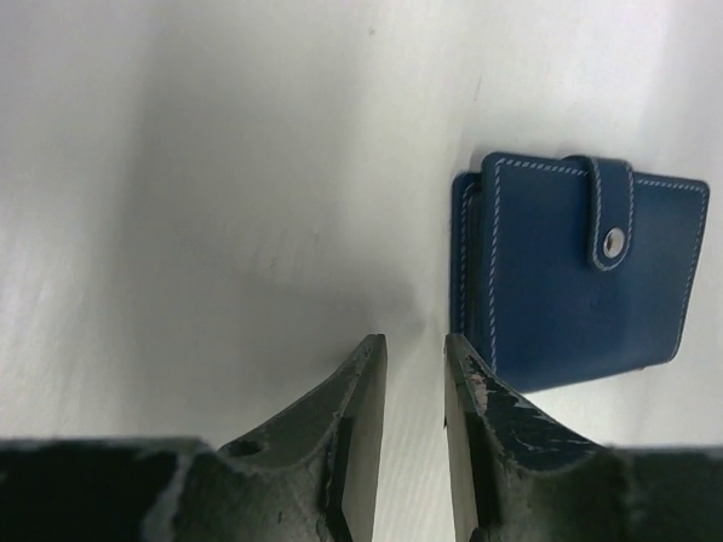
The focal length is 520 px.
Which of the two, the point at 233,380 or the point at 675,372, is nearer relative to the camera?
the point at 233,380

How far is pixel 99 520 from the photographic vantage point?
0.106ft

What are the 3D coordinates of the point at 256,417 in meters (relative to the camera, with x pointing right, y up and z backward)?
(-0.027, -0.038, -0.140)

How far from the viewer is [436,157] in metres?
0.157

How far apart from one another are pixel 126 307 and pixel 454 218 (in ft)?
0.306

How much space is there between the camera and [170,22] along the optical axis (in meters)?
0.122

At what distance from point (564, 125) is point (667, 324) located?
0.093 meters

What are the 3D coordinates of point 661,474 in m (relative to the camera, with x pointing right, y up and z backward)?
(0.019, -0.013, -0.030)

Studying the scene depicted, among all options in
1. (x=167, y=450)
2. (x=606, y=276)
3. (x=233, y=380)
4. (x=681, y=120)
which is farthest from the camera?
(x=681, y=120)

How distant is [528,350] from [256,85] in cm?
11.1

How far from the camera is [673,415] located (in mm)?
232

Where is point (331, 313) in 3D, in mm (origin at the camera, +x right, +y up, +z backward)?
(-8, -12, -146)

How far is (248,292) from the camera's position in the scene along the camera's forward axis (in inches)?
5.34

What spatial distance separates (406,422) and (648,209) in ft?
0.387

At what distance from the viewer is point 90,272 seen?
0.393 ft

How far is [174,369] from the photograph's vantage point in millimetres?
130

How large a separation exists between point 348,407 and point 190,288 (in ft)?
0.184

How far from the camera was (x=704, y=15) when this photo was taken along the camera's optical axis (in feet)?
0.694

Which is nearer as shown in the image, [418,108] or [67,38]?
[67,38]

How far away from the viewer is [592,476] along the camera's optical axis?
0.035m

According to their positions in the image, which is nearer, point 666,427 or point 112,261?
point 112,261

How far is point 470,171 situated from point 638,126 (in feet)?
0.290

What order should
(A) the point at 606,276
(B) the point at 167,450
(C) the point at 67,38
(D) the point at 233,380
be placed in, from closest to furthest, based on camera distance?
(B) the point at 167,450, (C) the point at 67,38, (D) the point at 233,380, (A) the point at 606,276
